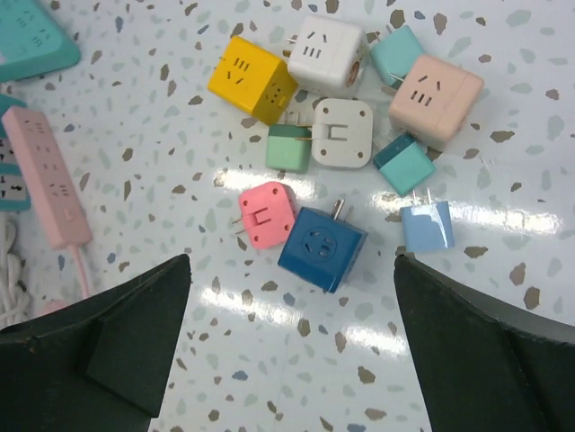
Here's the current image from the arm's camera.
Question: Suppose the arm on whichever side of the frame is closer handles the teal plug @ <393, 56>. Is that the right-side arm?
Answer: yes

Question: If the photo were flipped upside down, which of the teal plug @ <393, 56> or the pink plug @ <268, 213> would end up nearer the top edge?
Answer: the pink plug

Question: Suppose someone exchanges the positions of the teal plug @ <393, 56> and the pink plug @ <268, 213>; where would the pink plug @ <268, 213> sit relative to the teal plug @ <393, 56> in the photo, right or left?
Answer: right

